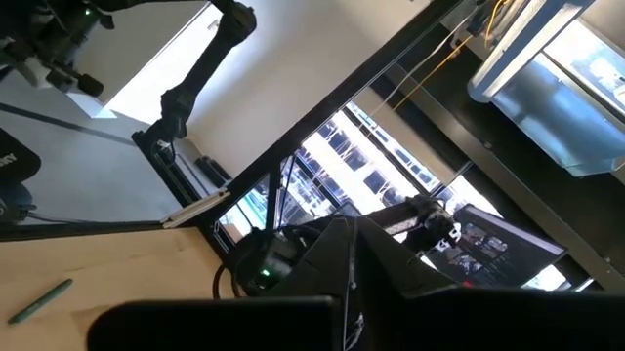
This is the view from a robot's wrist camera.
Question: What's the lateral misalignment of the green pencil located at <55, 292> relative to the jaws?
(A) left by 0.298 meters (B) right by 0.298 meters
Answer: A

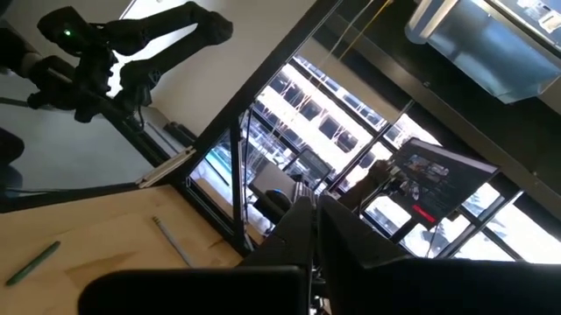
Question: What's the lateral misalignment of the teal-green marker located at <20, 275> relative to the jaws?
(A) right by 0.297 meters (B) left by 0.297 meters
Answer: B

